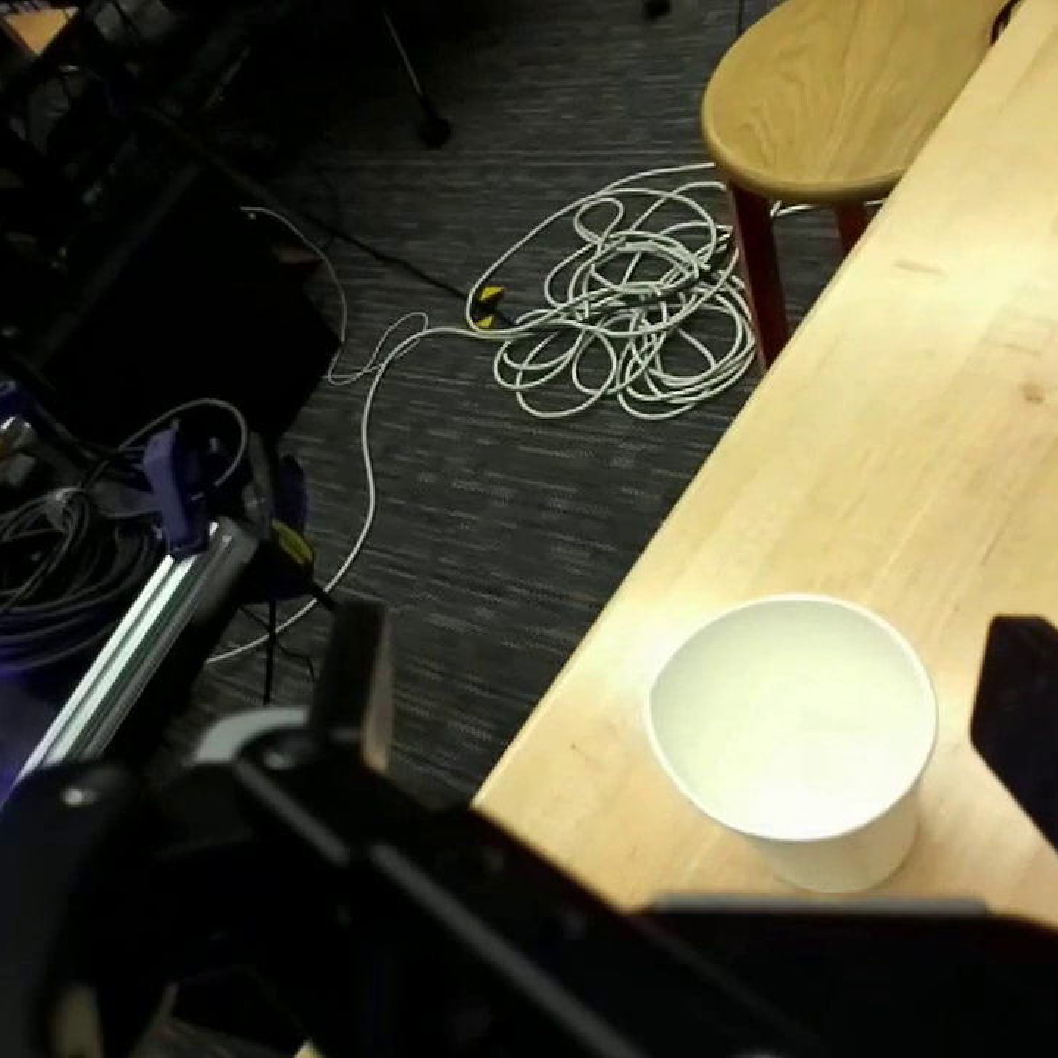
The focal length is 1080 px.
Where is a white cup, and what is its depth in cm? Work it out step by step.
Pixel: (794, 692)
Endpoints: (730, 828), (892, 628)
Size in the image = √((892 − 730)² + (828 − 628)²) = 257 px
True size ≈ 7.7 cm
Distance from the camera = focal length × true size ÷ size in the image = 1080 × 7.7 ÷ 257 = 32.4 cm
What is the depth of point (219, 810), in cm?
11.0
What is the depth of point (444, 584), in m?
1.888
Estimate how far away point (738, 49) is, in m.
1.190
